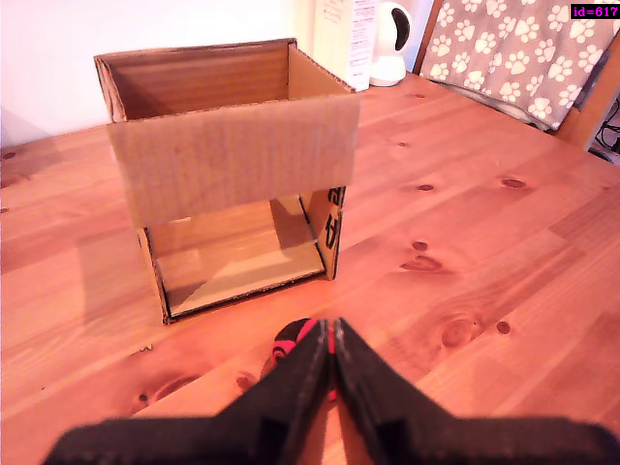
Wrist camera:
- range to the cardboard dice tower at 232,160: 28.3 cm
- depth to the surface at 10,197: 46.7 cm
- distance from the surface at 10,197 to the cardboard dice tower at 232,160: 32.7 cm
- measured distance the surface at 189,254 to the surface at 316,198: 12.3 cm
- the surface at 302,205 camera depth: 42.7 cm
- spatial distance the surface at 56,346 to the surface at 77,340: 1.5 cm
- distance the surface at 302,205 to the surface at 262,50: 14.5 cm
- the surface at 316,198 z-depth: 38.5 cm
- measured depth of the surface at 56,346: 33.2 cm
